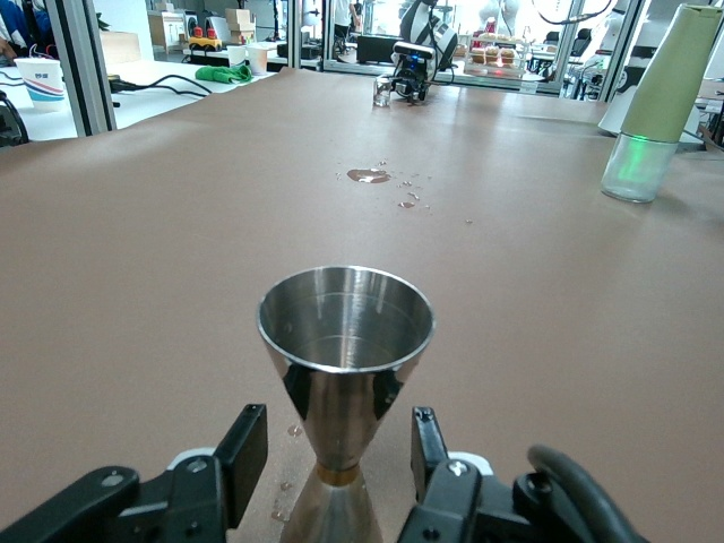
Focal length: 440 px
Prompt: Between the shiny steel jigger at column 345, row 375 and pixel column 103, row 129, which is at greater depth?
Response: pixel column 103, row 129

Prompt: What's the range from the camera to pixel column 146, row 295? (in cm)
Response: ~31.6 centimeters

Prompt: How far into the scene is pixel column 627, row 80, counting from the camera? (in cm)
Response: ~98.0 centimeters

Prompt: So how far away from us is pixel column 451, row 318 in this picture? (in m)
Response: ~0.324 meters

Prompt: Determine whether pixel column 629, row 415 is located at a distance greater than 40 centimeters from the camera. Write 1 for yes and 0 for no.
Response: 0

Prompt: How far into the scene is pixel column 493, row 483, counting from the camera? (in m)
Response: ~0.116 meters

